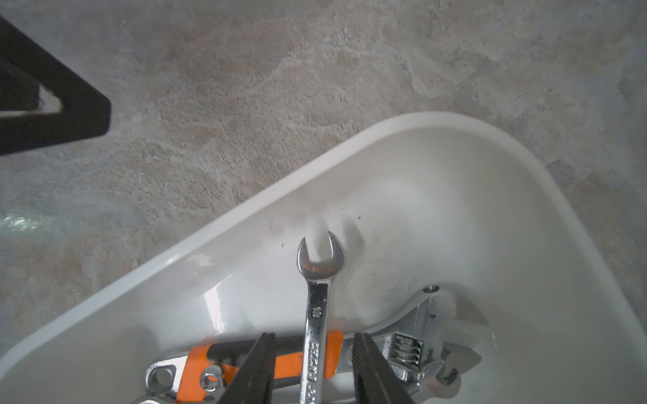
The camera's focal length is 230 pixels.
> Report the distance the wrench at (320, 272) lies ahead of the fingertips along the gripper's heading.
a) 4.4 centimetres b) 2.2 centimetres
a) 4.4 centimetres
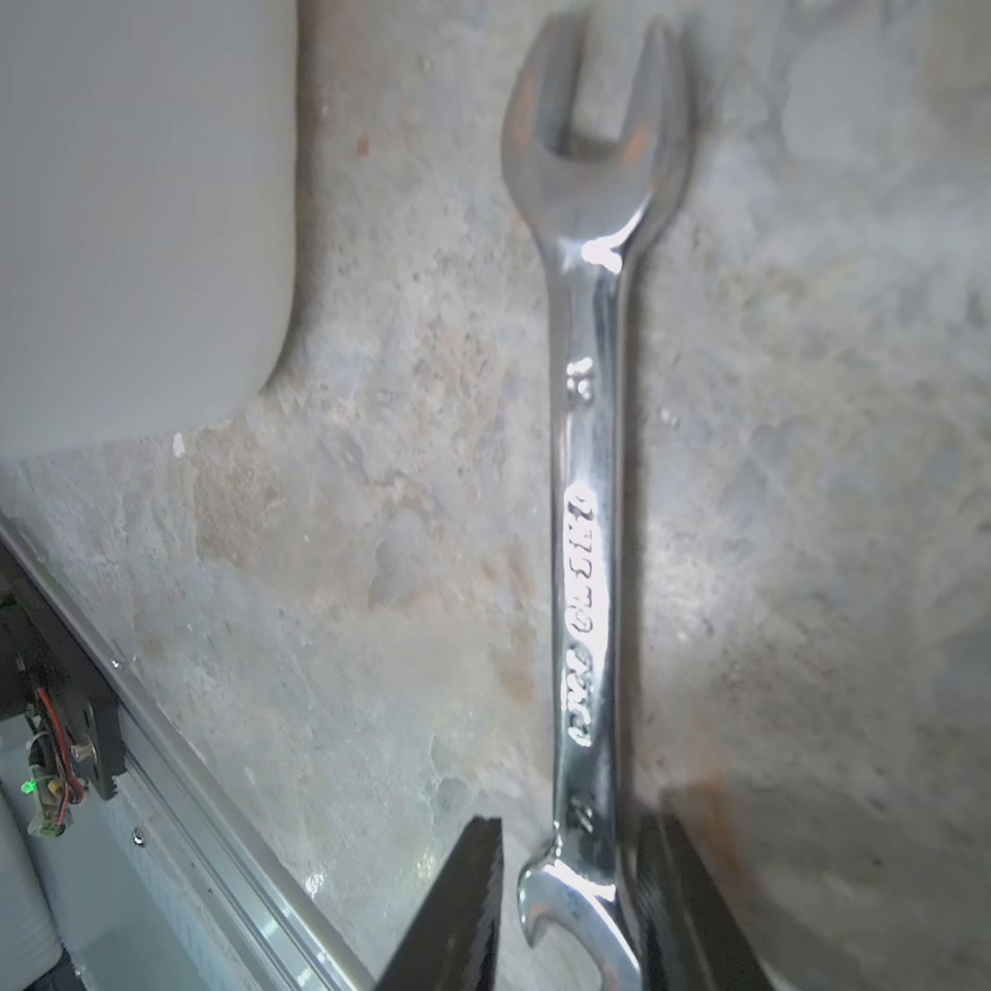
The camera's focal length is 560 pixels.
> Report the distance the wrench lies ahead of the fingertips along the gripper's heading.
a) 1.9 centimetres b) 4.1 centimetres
a) 1.9 centimetres
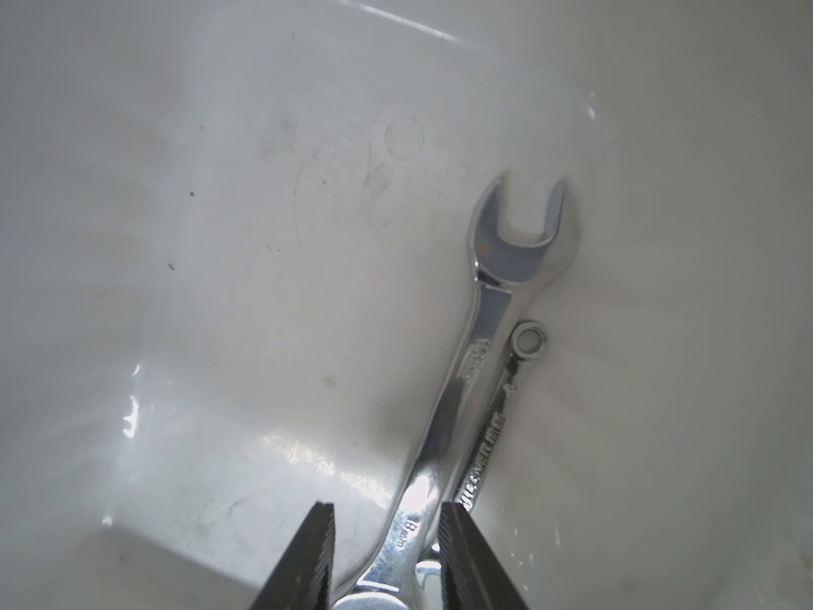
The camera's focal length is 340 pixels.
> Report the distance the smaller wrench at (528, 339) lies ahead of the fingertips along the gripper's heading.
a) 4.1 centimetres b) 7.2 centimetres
a) 4.1 centimetres
